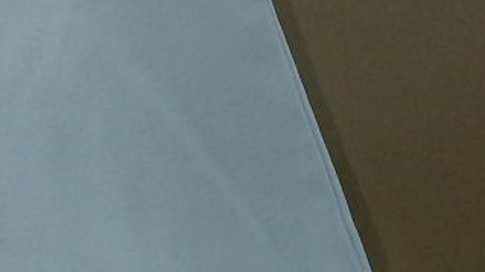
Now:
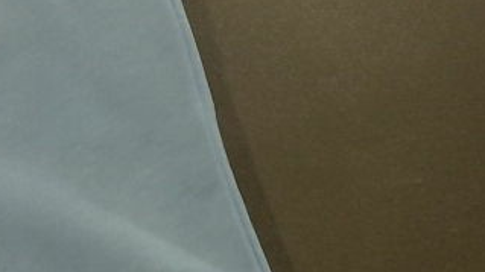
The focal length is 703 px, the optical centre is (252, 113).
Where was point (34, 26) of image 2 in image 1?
[246, 260]
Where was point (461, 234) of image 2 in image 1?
out of view
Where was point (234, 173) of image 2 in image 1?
out of view
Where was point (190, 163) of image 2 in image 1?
out of view
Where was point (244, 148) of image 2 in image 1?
out of view
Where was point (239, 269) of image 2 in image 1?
out of view
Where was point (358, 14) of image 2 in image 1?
out of view
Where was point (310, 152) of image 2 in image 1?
out of view
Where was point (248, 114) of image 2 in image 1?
out of view
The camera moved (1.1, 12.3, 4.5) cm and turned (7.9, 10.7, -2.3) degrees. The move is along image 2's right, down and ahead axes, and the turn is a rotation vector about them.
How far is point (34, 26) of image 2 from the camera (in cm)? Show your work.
Match in image 1: (246, 260)
Lens distortion: small
Corrected for the turn = (246, 260) rotated by (-7.9, -10.7, 2.3) degrees = (101, 366)
Shift in y = 366 - 26 = 340 px
Pixels from centre = 366 - 113 = 253 px
Depth = (focal length * move down - pixels from centre * move ahead) / shift = (703 * 12.3 - 253 * 4.5) / 340 = (8646.9 - 1138.5) / 340 = 7508.4 / 340 = 22.1 cm
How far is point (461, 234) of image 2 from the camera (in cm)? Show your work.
Match in image 1: out of view, so can't triangulate
Estimated depth ≈ 17.7 cm
